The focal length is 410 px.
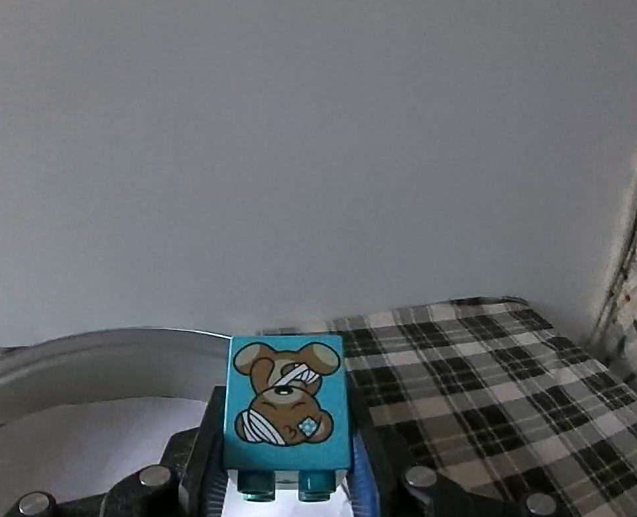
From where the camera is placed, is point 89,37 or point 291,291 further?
point 291,291

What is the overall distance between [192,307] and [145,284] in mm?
50

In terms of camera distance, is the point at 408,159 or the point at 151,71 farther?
the point at 408,159

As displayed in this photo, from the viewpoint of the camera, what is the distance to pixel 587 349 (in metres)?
0.492

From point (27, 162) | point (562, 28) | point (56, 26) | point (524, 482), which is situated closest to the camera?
point (524, 482)

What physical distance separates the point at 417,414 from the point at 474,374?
76mm

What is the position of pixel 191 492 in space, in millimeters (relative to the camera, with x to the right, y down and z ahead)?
(-25, 47, 69)

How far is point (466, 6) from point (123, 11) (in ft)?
1.015

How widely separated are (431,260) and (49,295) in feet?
1.257

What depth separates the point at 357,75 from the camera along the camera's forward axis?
0.326 metres

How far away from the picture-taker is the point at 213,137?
32.1cm

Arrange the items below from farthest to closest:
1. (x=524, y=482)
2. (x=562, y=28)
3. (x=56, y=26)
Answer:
(x=562, y=28)
(x=56, y=26)
(x=524, y=482)

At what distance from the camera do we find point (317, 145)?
34.1 cm

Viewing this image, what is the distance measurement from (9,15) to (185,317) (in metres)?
0.346

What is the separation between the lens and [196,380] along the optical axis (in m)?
0.260

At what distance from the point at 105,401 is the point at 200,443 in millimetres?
224

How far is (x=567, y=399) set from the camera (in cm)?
26.6

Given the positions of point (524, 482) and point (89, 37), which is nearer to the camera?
point (524, 482)

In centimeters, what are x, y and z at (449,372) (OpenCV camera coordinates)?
(10.9, 9.1, 31.2)

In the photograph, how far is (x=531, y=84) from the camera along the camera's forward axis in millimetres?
358

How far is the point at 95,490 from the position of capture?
17.9 centimetres

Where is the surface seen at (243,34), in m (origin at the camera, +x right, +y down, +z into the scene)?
(-0.058, -0.188, 0.296)

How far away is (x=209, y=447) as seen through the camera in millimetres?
82
